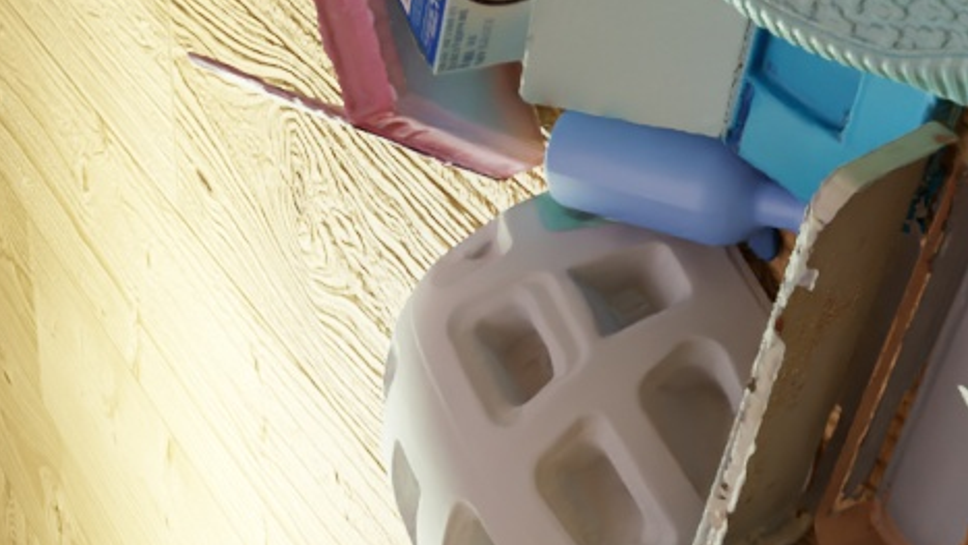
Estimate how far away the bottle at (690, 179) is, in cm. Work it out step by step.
Edge pixels: (545, 150), (802, 215)
Real span ≈ 11.1 cm
Span in the image = √((802 - 545)² + (215 - 150)²) = 265 px
Focal length ≈ 1900 px
Depth = focal length · real span / span in the image = 1900 · 11.1 / 265 = 79.6 cm
